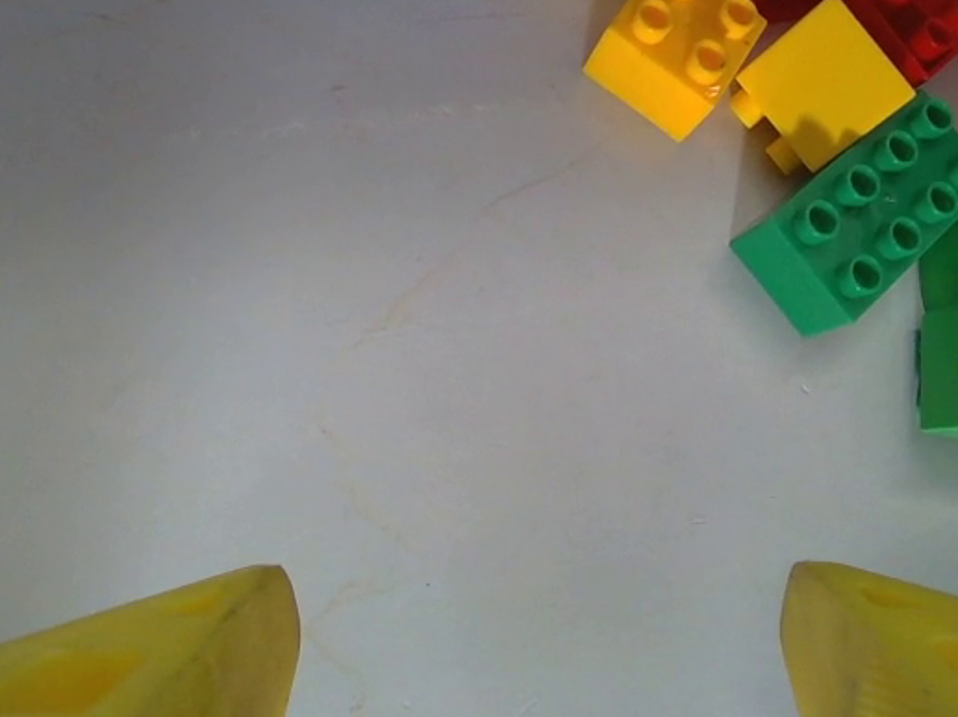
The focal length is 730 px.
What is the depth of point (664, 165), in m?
0.19
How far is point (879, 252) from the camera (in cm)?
17.3
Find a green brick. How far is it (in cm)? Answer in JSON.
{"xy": [829, 252], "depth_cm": 16.9}
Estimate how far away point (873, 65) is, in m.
0.17
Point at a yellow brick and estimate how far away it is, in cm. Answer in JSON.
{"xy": [684, 34], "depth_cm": 17.1}
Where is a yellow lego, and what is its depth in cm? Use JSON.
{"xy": [825, 86], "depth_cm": 17.4}
